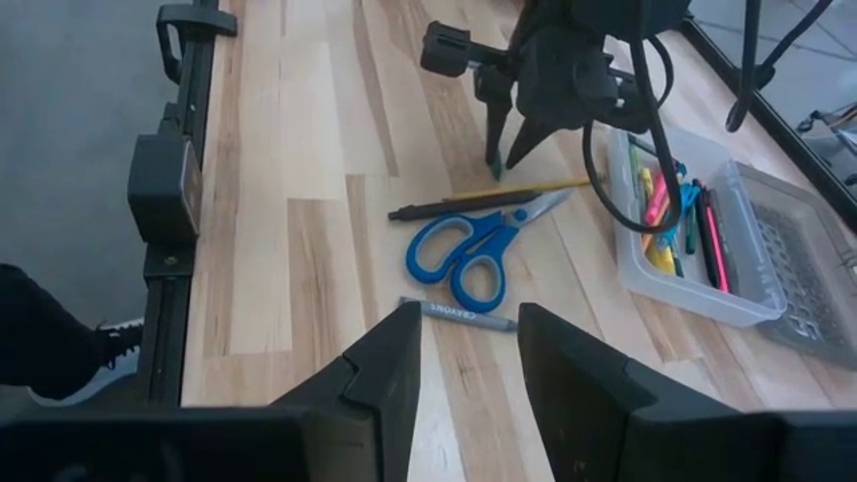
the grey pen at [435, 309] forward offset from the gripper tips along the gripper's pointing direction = 16 cm
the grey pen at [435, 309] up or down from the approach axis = down
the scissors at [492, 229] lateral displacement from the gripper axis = right 4 cm
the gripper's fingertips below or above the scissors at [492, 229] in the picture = below
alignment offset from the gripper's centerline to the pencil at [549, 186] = right 10 cm, down 4 cm
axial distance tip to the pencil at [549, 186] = 30 cm
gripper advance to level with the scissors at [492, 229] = 22 cm
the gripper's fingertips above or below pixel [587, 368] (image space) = above
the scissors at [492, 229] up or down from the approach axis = down
